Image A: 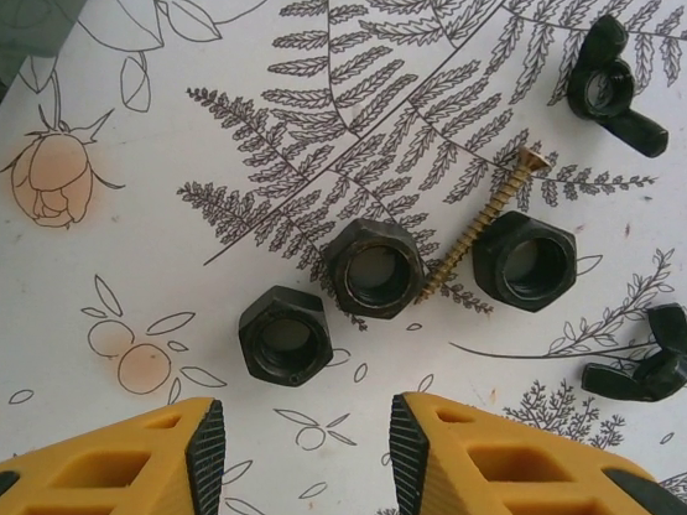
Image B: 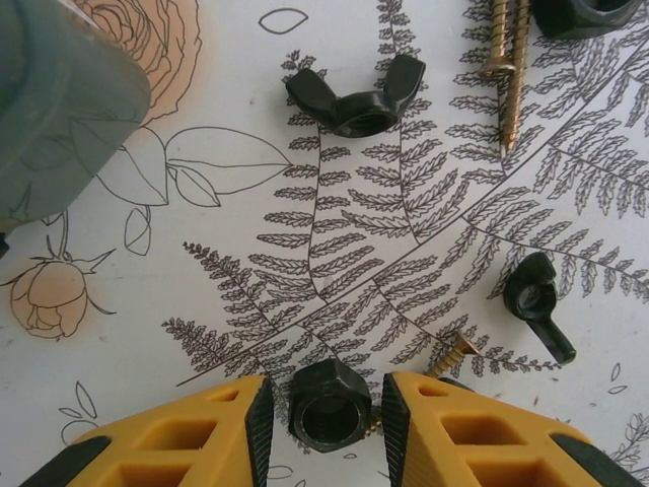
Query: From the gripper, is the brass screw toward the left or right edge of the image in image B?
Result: Right
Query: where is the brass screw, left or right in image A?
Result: Right
